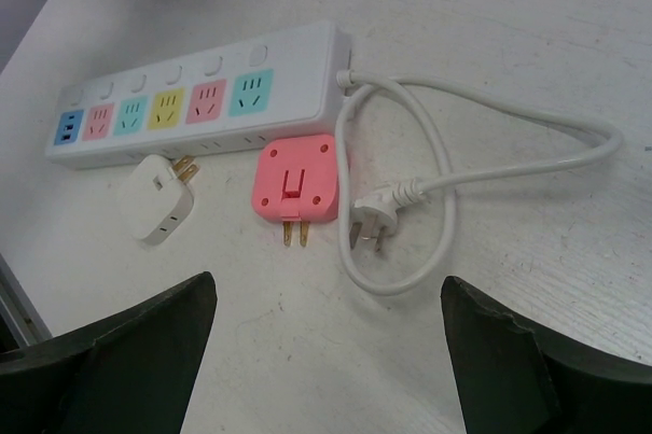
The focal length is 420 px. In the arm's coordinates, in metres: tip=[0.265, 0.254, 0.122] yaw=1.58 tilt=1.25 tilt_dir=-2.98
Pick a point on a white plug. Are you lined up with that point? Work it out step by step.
White plug: pixel (154, 199)
Where the gripper would land if lowered straight down: (412, 323)
Error right in the image ≈ -0.201 m
Error up in the image ≈ 0.105 m
Image right, in the arm's axes = (cos(yaw), sin(yaw)) = (cos(1.58), sin(1.58)) = (-0.009, 1.000)
Image up, in the arm's axes = (-sin(yaw), cos(yaw)) = (-1.000, -0.009)
Move = error right · image right + error up · image up = -0.201 · (-0.009, 1.000) + 0.105 · (-1.000, -0.009) = (-0.103, -0.202) m
Target = tip + move = (0.265, 0.254) + (-0.103, -0.202) = (0.162, 0.052) m
Distance to move = √((-0.103)² + (-0.202)²) = 0.227 m
Lined up (within 0.02 m)? 0.227 ≥ 0.02, so no
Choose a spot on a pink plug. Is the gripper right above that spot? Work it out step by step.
Pink plug: pixel (295, 181)
Where the gripper would land if lowered straight down: (412, 323)
Error right in the image ≈ -0.068 m
Error up in the image ≈ 0.094 m
Image right, in the arm's axes = (cos(yaw), sin(yaw)) = (cos(1.58), sin(1.58)) = (-0.009, 1.000)
Image up, in the arm's axes = (-sin(yaw), cos(yaw)) = (-1.000, -0.009)
Move = error right · image right + error up · image up = -0.068 · (-0.009, 1.000) + 0.094 · (-1.000, -0.009) = (-0.093, -0.069) m
Target = tip + move = (0.265, 0.254) + (-0.093, -0.069) = (0.172, 0.185) m
Distance to move = √((-0.093)² + (-0.069)²) = 0.116 m
Lined up (within 0.02 m)? 0.116 ≥ 0.02, so no
